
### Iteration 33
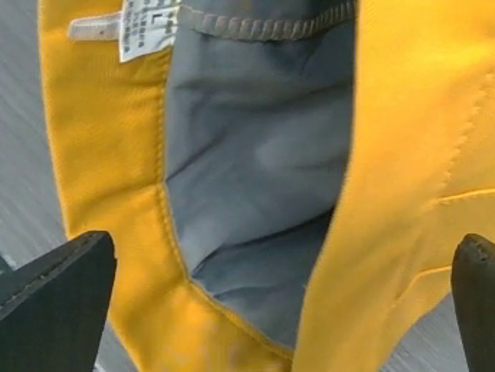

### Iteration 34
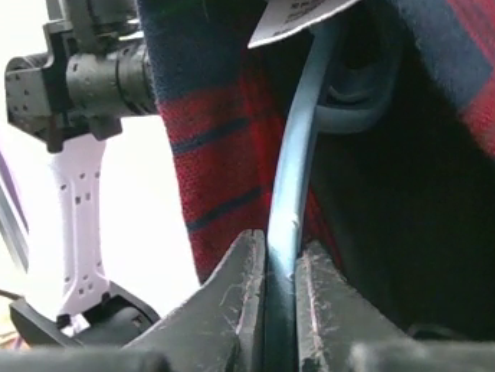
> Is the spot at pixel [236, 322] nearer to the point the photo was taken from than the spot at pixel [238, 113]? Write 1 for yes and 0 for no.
1
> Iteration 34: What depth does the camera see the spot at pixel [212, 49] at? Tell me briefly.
That's 6.1 in.
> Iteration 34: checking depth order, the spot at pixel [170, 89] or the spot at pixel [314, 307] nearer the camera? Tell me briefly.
The spot at pixel [314, 307] is nearer.
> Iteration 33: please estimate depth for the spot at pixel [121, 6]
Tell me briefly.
Somewhere near 7.0 in.
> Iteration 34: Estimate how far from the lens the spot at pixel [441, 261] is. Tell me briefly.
Roughly 7.5 in from the viewpoint.
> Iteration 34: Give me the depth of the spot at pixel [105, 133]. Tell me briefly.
It's roughly 19.7 in from the lens.
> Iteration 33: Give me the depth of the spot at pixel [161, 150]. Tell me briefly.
8.4 in.
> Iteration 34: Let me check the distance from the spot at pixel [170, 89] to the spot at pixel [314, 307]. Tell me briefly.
~2.9 in
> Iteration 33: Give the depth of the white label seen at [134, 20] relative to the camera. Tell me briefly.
It's about 7.1 in away.
